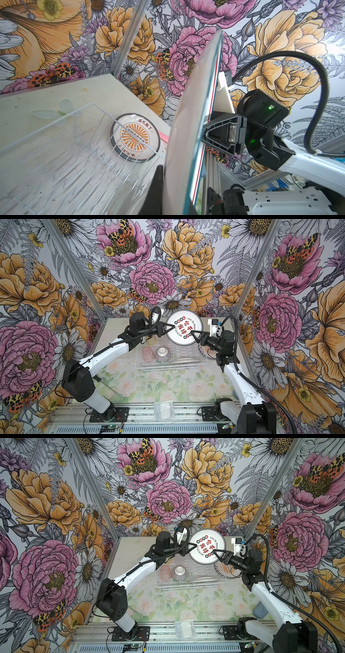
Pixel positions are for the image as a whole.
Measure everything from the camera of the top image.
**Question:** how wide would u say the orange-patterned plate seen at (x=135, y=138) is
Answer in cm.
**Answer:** 17.4 centimeters.

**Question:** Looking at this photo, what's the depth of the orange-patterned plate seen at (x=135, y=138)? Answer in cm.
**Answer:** 46.8 centimeters.

